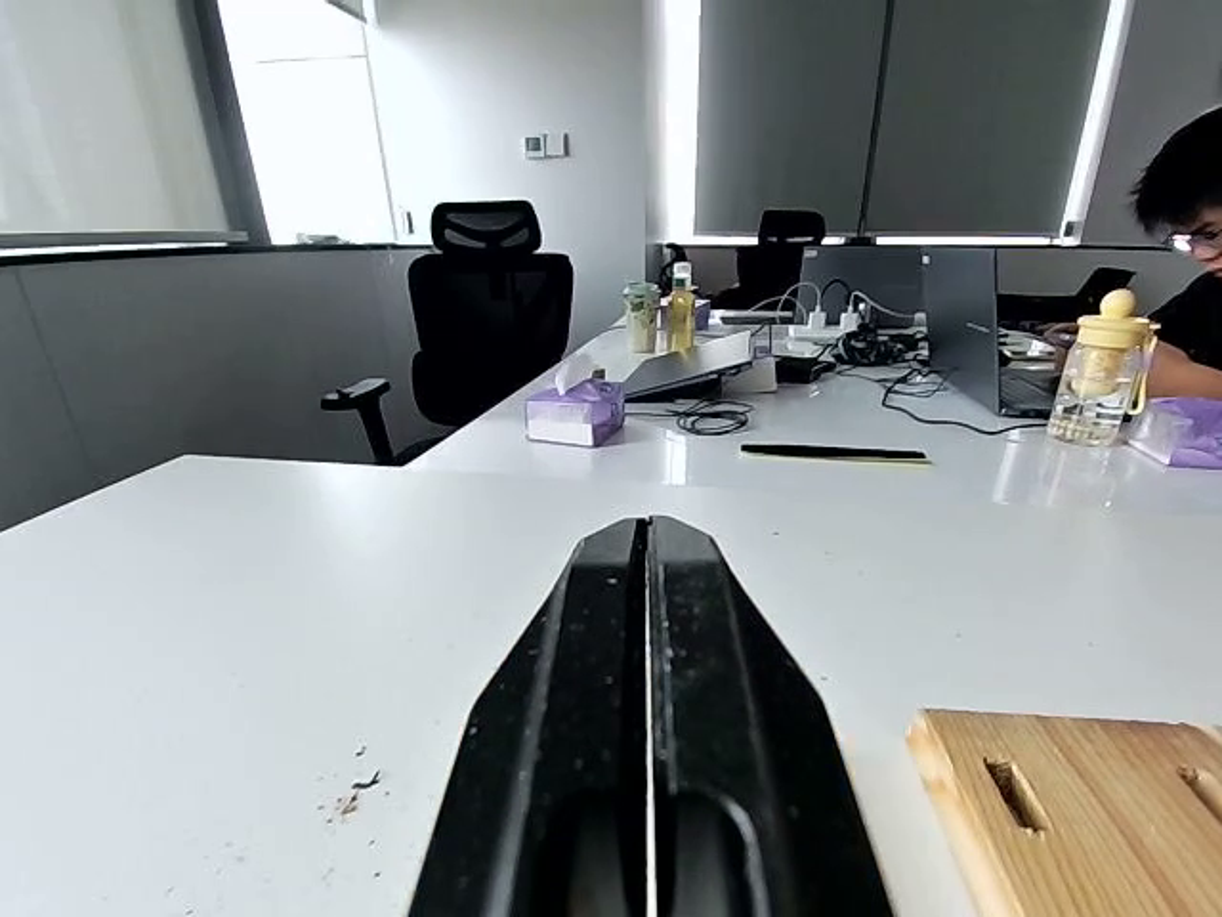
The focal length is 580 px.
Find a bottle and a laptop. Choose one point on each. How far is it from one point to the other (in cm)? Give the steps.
Bottle: pixel (1100, 390), depth ≈ 70.9 cm
Laptop: pixel (948, 266), depth ≈ 96.0 cm
Difference in the image plane ≈ 25.5 cm
Depth difference = 96.0 − 70.9 = 25.1 cm
Total distance = √(difference in the image plane² + depth difference²) = √(25.5² + 25.1²) = 35.8 cm
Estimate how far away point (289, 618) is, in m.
0.395
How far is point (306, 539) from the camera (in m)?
0.495
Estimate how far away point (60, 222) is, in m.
1.165
